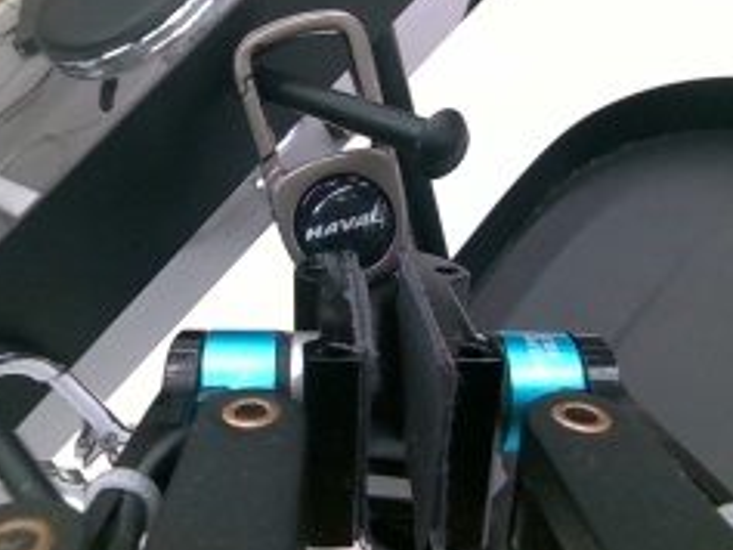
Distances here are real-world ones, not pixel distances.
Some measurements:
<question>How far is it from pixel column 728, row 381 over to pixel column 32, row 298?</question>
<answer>9.0 inches.</answer>
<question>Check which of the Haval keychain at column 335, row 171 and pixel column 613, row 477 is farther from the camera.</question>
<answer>The Haval keychain at column 335, row 171.</answer>
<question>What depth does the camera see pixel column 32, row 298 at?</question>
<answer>3.7 inches.</answer>
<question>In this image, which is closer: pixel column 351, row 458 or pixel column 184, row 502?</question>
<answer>Pixel column 184, row 502.</answer>
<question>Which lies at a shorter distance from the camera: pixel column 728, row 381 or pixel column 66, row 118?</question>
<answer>Pixel column 728, row 381.</answer>
